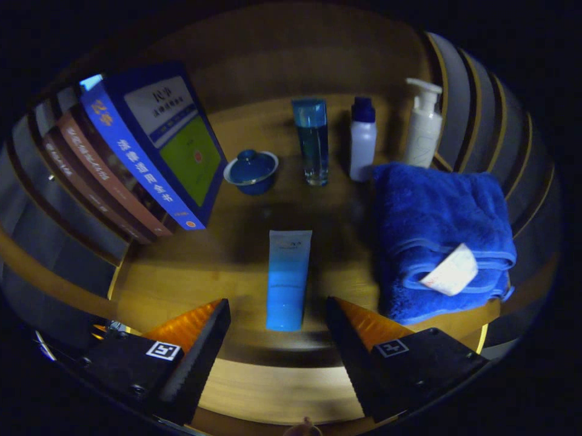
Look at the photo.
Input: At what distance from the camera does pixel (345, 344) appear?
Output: 90 millimeters
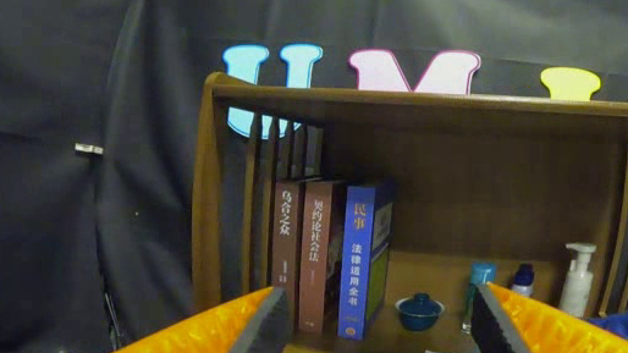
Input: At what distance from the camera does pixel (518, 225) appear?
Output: 580 millimeters
